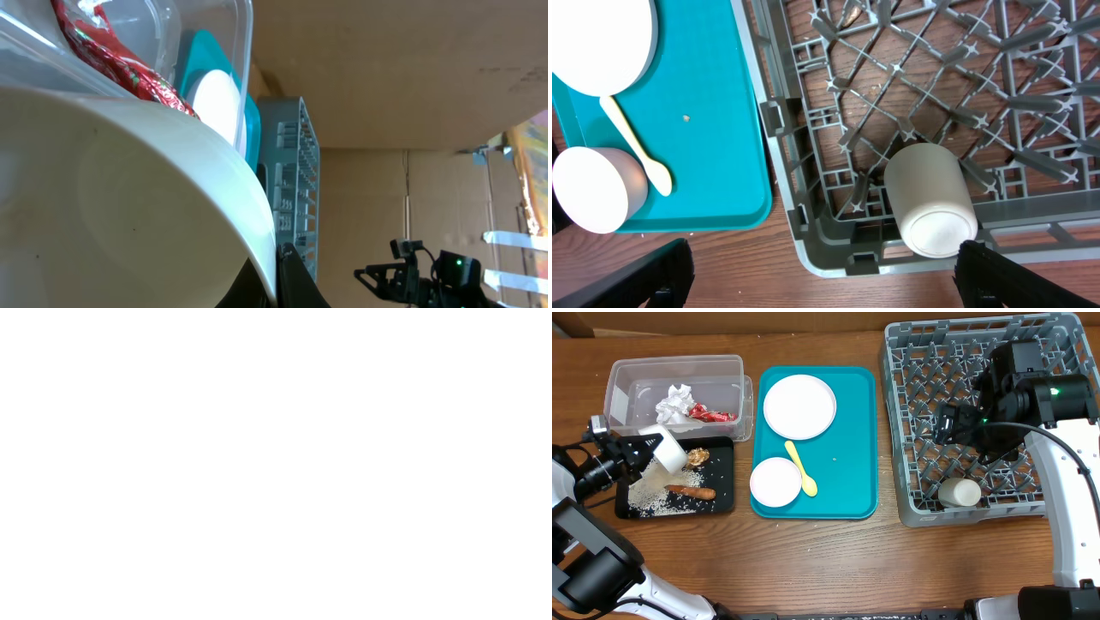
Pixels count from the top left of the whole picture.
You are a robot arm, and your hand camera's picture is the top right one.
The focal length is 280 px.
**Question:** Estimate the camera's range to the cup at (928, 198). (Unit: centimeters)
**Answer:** Roughly 20.5 cm.

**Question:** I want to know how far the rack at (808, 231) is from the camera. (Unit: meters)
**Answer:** Roughly 0.261 m.

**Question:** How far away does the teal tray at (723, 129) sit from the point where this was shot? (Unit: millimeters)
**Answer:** Roughly 349 mm.

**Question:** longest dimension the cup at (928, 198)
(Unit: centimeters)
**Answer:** Roughly 10.1 cm.

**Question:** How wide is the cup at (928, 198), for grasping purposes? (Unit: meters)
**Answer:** Roughly 0.062 m.

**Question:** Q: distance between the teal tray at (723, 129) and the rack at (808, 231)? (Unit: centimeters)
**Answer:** Roughly 17.6 cm.

